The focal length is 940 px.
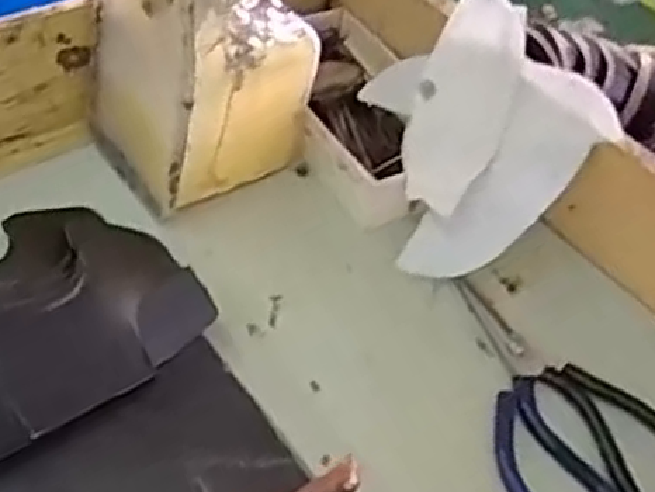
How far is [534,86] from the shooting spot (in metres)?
0.65

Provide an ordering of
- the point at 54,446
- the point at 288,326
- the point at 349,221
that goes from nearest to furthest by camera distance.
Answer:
the point at 54,446
the point at 288,326
the point at 349,221

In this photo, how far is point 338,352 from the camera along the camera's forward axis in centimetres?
58.3

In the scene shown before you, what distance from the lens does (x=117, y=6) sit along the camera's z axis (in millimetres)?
599

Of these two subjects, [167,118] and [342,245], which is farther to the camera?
[342,245]

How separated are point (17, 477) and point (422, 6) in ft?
1.46

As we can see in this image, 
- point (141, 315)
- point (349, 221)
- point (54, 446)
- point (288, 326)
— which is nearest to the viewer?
point (54, 446)

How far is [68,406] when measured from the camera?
485 millimetres

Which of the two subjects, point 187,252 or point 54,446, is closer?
point 54,446

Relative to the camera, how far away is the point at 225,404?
50.9 cm

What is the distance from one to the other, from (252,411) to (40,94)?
11.46 inches

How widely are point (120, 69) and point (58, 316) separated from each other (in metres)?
0.20

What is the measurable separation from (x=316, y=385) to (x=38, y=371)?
0.17 metres

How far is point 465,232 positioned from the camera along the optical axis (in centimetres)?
64.0

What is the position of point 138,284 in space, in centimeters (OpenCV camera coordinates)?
(-11.2, 2.3, 55.6)

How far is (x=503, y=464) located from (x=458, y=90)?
25.3cm

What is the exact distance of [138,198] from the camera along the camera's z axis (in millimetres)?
647

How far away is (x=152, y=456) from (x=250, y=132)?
0.772ft

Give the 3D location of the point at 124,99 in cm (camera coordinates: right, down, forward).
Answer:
(-14.0, -10.1, 63.6)

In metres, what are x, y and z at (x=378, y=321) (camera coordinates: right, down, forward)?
(0.031, 0.046, 0.607)

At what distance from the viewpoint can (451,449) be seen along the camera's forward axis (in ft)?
1.81

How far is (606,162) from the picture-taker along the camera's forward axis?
0.64 meters

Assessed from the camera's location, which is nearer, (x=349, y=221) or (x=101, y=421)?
(x=101, y=421)
